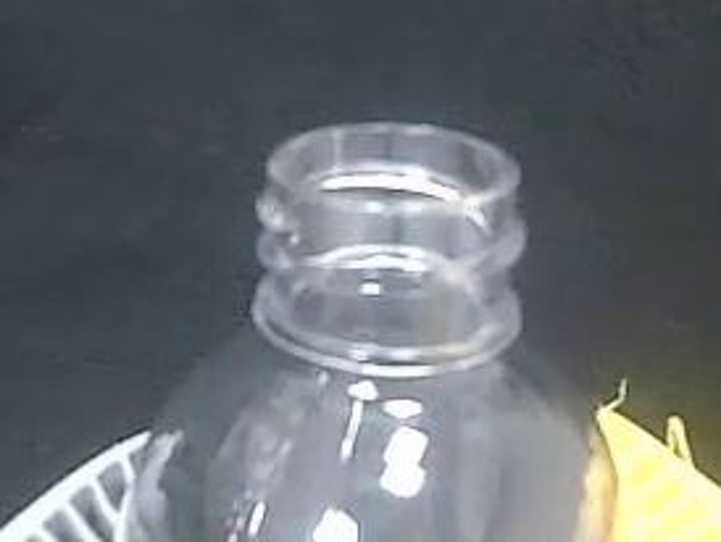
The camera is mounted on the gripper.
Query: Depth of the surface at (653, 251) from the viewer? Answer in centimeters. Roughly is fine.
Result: 21 centimeters
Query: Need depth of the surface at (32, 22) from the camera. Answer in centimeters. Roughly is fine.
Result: 20 centimeters
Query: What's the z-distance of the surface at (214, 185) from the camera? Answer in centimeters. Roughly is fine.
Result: 19 centimeters
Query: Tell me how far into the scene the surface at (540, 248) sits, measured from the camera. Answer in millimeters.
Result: 204 millimeters
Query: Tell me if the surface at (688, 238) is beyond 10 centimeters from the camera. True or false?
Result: true
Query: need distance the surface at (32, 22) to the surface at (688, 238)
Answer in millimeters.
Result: 117 millimeters
